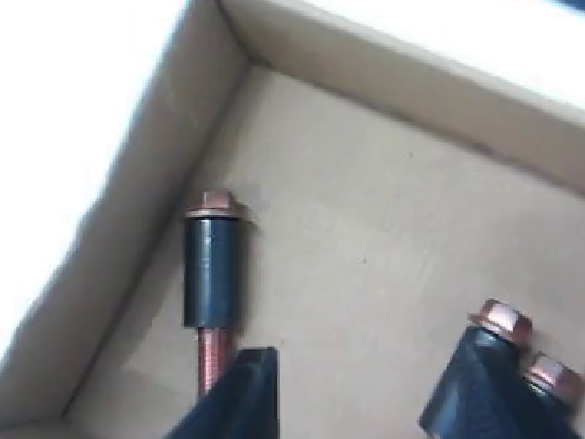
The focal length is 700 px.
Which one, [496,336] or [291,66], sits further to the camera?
[291,66]

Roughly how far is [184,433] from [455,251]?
0.548 ft

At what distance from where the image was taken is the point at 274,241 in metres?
0.248

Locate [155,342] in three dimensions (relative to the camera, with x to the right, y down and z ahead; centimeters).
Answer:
(-4.6, 4.1, 24.9)

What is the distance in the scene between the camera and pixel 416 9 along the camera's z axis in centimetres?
25.4

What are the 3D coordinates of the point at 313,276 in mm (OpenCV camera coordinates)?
(7, 20, 244)

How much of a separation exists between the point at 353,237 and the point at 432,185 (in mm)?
33

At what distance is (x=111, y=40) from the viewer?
0.891 feet

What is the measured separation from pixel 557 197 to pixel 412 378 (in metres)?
0.079

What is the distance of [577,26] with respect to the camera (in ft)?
0.802

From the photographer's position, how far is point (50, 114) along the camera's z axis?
27.0cm

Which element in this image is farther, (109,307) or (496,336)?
(109,307)

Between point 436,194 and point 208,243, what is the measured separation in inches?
3.15

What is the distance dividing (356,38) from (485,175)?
2.71 inches

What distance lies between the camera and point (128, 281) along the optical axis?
0.252 meters

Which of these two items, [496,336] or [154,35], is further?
[154,35]

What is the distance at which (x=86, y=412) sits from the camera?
248mm

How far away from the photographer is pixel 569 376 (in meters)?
0.208

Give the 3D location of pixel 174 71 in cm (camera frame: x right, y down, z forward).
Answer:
(-3.7, -4.7, 22.5)

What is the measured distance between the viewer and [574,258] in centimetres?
23.1

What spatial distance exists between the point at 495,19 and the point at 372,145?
6.6cm
